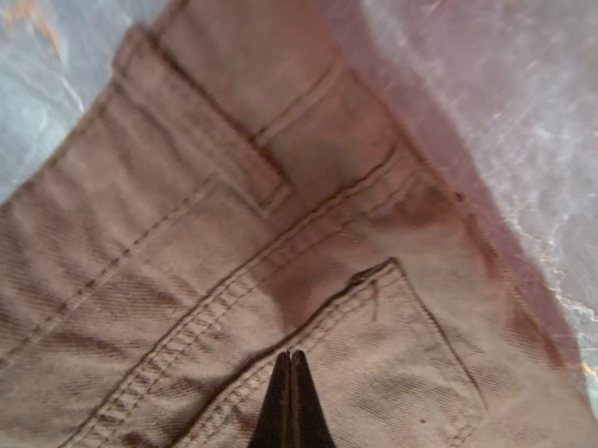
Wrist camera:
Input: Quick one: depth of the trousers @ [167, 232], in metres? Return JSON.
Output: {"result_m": 0.093}
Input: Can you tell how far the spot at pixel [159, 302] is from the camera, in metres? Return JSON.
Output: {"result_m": 0.098}
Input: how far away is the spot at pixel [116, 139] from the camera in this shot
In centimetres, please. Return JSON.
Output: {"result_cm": 8.8}
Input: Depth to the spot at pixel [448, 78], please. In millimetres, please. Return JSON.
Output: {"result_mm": 102}
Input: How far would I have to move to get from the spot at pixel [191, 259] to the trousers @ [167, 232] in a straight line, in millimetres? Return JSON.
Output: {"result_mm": 13}
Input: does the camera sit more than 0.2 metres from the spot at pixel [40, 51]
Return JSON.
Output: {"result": false}
